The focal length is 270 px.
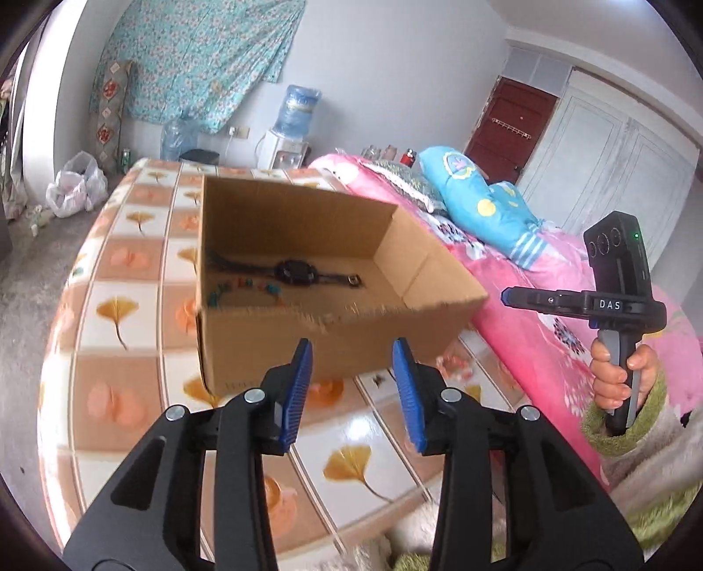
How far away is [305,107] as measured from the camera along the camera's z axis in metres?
1.57

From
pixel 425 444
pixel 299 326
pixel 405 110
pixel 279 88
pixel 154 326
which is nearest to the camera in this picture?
pixel 425 444

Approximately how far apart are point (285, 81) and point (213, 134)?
0.65 metres

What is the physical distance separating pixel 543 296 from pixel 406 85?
2514 millimetres

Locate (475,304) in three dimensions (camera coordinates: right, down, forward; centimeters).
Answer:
(13.8, 2.8, 28.1)

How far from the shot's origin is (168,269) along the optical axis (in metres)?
0.28

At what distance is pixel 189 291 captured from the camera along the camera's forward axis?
0.892 ft

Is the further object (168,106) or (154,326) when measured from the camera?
(168,106)

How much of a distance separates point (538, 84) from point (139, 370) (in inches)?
142.99

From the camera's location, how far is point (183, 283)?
276 millimetres

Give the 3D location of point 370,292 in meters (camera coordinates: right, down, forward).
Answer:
(0.026, 0.020, 0.406)

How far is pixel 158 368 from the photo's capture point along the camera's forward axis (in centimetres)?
18.8

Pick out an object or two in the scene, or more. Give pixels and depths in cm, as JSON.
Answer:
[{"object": "blue pillow", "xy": [483, 206], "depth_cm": 71.9}, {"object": "cardboard box", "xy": [334, 338], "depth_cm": 20.0}, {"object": "tiled-pattern table", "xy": [132, 307], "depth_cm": 21.5}]

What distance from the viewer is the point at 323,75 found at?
1616 mm

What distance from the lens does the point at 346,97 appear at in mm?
1818

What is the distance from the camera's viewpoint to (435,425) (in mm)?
69

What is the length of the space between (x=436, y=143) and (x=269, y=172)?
2.49 meters

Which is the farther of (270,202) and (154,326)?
(270,202)
